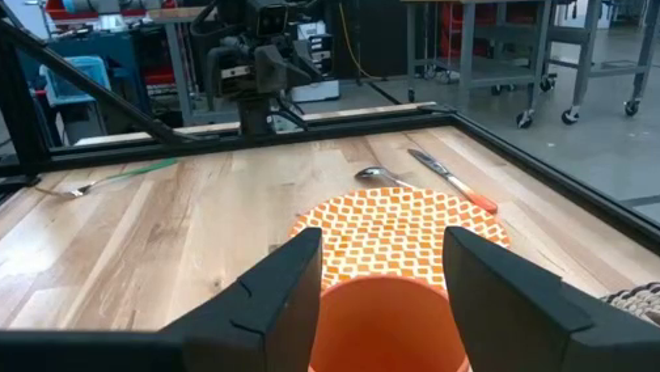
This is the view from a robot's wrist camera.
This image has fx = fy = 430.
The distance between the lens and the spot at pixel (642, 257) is 39.0 cm.
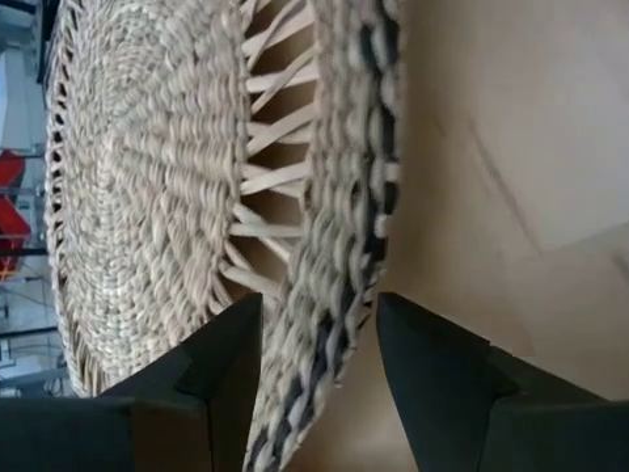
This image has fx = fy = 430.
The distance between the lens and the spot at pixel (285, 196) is 16.0 cm.
